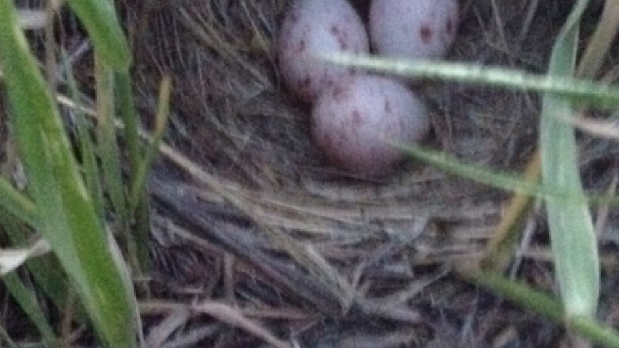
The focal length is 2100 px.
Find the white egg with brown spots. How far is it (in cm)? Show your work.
Position in the image: (368, 123)
Endpoints: (312, 131), (428, 115)
Apparent size = sqrt((428 - 312)^2 + (131 - 115)^2) = 117 px
Physical size: about 2.0 cm
Distance from the camera = focal length * physical size / apparent size = 2100 * 2.0 / 117 = 35.9 cm
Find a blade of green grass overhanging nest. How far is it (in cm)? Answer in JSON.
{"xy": [62, 185], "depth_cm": 25.3}
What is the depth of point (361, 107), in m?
0.36
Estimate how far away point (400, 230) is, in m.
0.33
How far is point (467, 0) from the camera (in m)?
0.39
